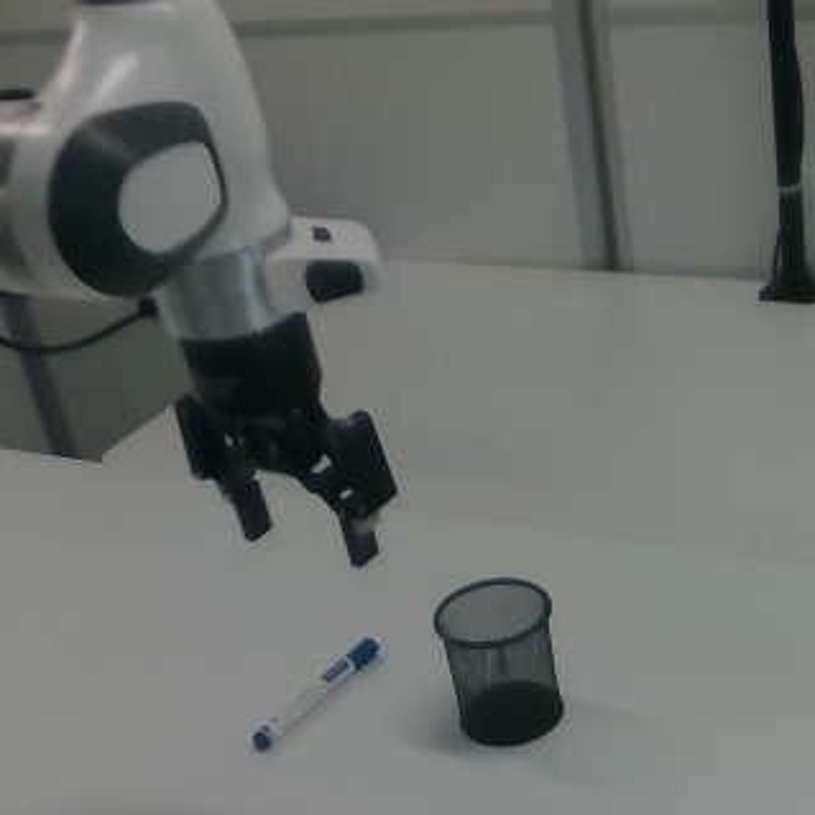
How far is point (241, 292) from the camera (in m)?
0.857
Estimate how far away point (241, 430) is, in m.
0.945
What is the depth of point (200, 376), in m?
0.902
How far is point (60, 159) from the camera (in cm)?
73.3
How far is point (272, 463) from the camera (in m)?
0.955
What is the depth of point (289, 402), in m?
0.908
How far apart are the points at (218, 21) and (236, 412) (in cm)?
21.5
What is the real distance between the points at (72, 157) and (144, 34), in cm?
8.6
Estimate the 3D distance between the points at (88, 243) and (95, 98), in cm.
7.3
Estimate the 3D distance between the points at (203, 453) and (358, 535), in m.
0.121
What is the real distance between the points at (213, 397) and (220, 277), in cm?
8.2
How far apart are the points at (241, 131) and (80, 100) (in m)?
0.095
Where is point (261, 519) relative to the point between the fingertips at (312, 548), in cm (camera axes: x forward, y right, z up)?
1.9, -3.7, 1.9
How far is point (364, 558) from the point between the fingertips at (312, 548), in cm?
5.2
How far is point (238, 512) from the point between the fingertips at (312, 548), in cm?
5.4
